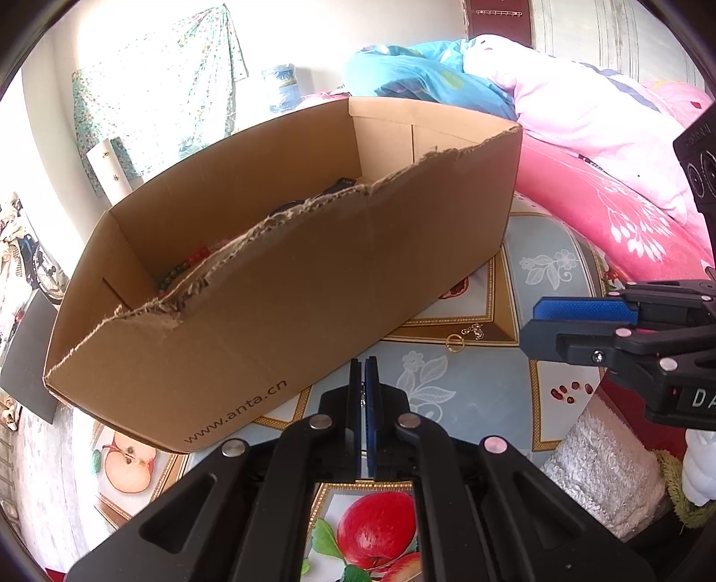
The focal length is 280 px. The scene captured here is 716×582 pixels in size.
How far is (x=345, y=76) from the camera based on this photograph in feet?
1.543

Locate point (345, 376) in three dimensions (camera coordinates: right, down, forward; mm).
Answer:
(-8, 46, 168)

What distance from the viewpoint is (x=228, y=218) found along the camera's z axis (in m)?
0.268

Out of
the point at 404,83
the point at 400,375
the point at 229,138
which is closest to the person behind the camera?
the point at 400,375

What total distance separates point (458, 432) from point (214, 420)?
136 mm

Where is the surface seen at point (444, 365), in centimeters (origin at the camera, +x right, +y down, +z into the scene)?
(5.4, 4.0, 16.4)

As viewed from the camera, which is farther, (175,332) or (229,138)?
(229,138)

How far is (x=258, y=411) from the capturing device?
148 mm

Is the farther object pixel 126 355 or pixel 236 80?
pixel 236 80

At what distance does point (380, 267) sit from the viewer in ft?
0.432

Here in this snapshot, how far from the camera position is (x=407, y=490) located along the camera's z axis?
4.65 inches

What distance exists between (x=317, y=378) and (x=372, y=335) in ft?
0.142

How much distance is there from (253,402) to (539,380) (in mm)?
176

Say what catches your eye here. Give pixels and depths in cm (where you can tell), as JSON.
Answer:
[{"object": "beaded bracelet", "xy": [188, 264]}, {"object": "cardboard box", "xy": [313, 286], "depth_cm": 11.3}, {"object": "gold ring", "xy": [454, 343]}, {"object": "patterned tablecloth", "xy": [470, 385], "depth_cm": 15.3}, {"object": "short silver chain", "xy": [474, 331]}]

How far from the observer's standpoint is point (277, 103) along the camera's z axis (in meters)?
1.485

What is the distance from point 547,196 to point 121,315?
1.229ft

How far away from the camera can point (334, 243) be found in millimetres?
105

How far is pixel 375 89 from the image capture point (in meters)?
0.406
